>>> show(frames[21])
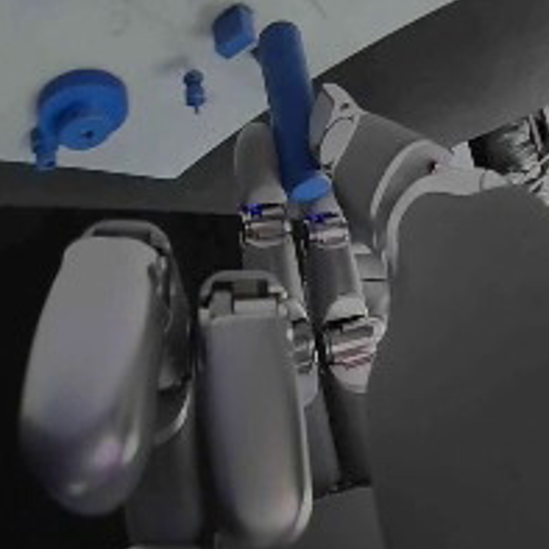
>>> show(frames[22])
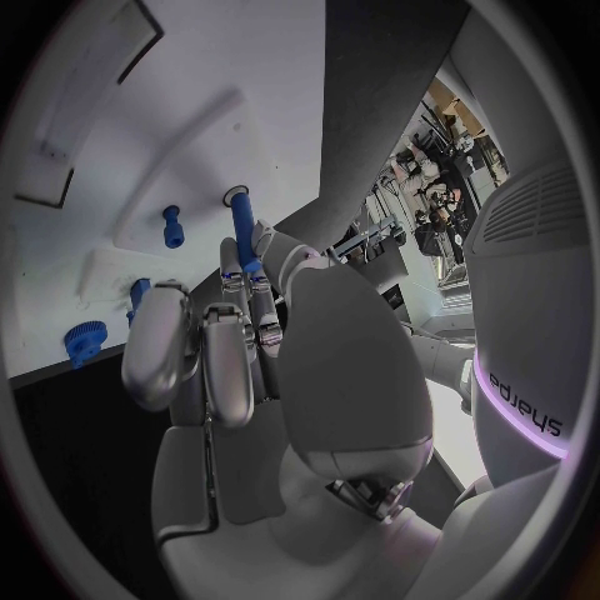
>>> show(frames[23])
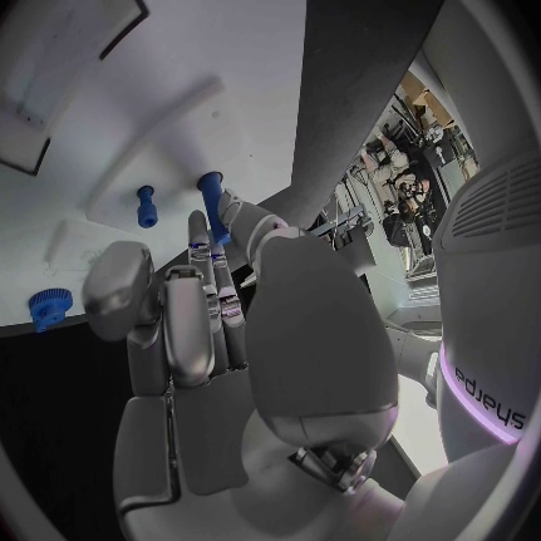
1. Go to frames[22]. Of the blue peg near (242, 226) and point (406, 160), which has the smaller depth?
blue peg near (242, 226)
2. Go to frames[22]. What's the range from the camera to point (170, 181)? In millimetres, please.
73
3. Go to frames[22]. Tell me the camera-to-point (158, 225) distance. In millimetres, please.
93
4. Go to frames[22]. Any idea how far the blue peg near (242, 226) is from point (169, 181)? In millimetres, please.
55
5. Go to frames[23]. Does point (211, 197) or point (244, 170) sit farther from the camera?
point (244, 170)
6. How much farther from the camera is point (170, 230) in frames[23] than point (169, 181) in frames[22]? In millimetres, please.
87
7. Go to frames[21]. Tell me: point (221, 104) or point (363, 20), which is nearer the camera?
point (363, 20)
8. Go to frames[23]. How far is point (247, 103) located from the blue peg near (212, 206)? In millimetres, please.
63
